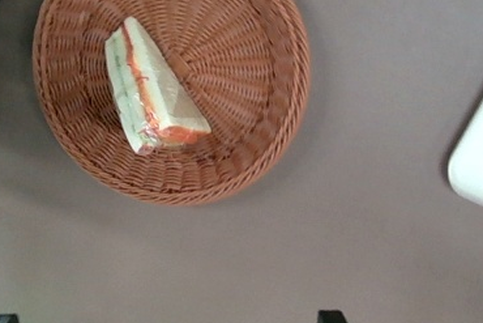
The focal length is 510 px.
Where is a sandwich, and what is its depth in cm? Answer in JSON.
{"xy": [149, 90], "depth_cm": 49.5}
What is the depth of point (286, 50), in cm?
53.5
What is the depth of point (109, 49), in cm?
55.6
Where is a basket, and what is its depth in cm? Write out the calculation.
Position in the image: (235, 0)
Edges: (33, 64), (308, 64)
Span in the image = 308 - 33 = 275 px
Actual span ≈ 29.6 cm
Depth = focal length * actual span / span in the image = 510 * 29.6 / 275 = 54.9 cm
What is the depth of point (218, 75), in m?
0.57
